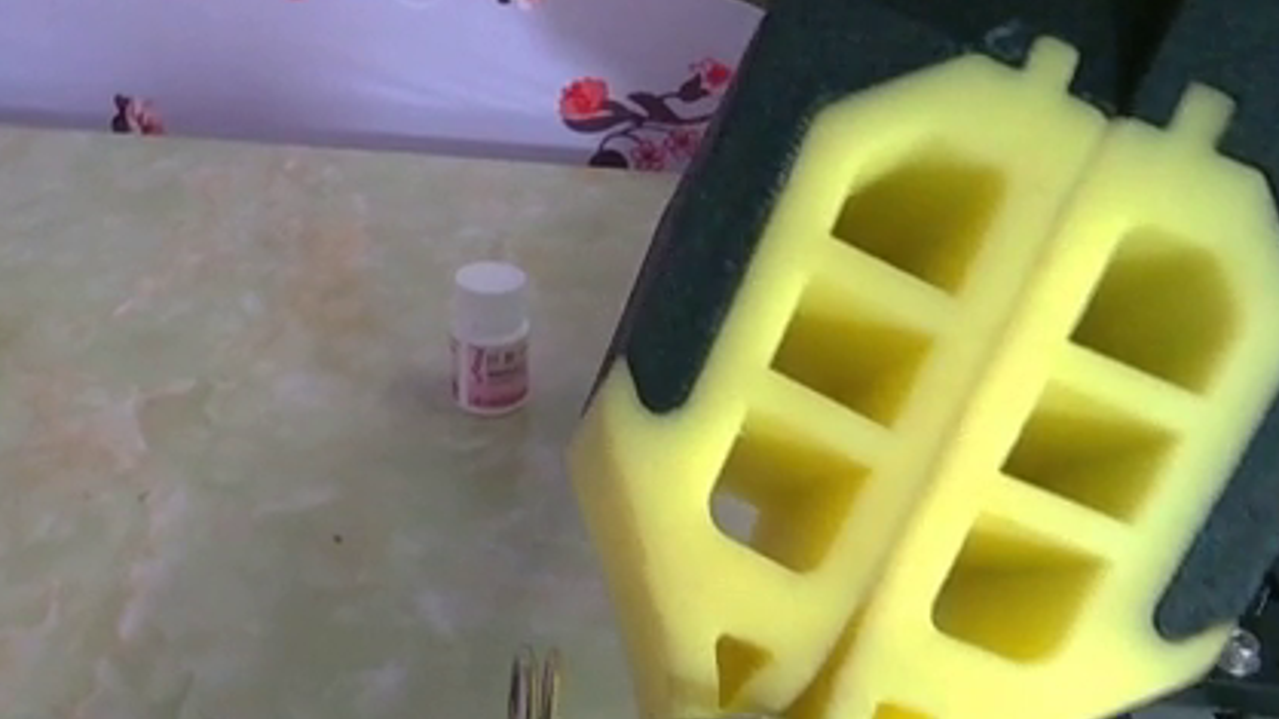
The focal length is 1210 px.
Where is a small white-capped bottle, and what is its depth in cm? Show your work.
Location: (491, 338)
Endpoints: (491, 261), (491, 414)
Size in the image = 414 - 261 = 153 px
True size ≈ 5.7 cm
Distance = focal length · true size / size in the image = 1210 · 5.7 / 153 = 45.1 cm
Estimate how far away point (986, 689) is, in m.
0.094
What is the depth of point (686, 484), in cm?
9.3
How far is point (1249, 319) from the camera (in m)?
0.088
